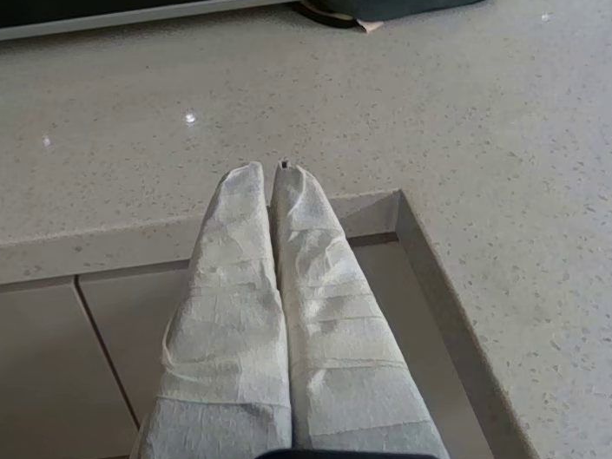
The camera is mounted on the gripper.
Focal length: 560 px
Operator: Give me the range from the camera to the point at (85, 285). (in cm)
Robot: approximately 34.2 centimeters
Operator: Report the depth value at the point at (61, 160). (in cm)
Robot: approximately 37.5 centimeters
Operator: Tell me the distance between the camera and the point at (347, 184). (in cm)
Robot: approximately 36.1 centimeters
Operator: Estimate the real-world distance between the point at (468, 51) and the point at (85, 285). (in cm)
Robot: approximately 34.5 centimeters
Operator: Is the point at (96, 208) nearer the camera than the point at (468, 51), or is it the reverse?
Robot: the point at (96, 208)
